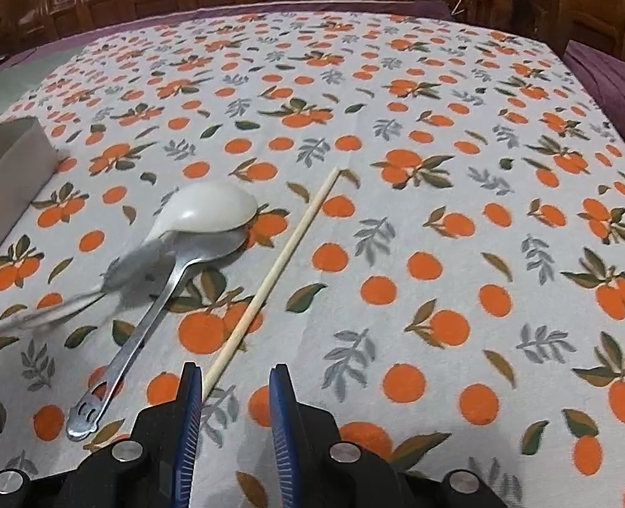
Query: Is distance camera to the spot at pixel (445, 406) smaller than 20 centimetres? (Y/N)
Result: Y
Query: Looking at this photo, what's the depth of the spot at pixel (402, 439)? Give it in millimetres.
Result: 157 millimetres
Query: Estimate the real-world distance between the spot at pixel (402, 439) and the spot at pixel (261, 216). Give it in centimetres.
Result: 15.8 centimetres
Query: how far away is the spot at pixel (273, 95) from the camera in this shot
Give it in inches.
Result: 14.3 inches
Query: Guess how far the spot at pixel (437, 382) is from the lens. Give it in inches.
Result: 6.8 inches
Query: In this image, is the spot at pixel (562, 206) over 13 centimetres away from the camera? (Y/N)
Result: Y
